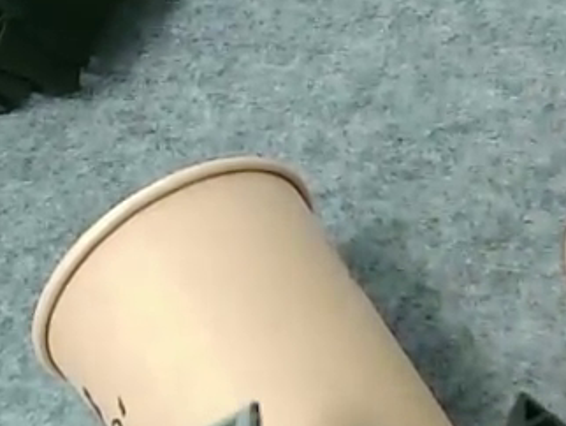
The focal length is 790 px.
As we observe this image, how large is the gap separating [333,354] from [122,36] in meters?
0.207

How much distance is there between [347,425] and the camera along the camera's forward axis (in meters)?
0.150

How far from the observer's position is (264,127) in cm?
27.8

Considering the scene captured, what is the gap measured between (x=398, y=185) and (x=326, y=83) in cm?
5.4

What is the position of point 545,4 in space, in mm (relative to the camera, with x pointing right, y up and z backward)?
(90, 71, -275)

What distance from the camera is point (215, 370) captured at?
0.155 m

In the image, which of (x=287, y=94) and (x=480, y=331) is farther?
(x=287, y=94)

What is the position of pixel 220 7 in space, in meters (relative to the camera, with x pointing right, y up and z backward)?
(-0.024, 0.079, -0.320)

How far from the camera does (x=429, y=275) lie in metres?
0.227

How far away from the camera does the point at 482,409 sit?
201 mm

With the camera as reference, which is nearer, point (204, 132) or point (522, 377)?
point (522, 377)

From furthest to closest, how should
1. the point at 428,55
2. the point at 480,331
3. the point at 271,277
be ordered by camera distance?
1. the point at 428,55
2. the point at 480,331
3. the point at 271,277

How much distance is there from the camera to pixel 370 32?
29.0cm

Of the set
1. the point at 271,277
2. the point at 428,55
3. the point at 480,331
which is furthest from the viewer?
the point at 428,55

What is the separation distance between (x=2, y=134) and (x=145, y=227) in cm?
16.5

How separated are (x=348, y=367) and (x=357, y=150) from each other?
117 millimetres

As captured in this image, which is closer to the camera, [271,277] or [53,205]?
[271,277]

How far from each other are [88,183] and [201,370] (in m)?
0.145

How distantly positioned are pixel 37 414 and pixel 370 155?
0.424 feet

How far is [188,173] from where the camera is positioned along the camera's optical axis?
17.4cm

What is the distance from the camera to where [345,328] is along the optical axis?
0.534 feet

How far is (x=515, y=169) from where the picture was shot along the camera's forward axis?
240 millimetres

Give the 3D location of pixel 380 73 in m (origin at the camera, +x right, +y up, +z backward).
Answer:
(0.034, 0.048, -0.278)
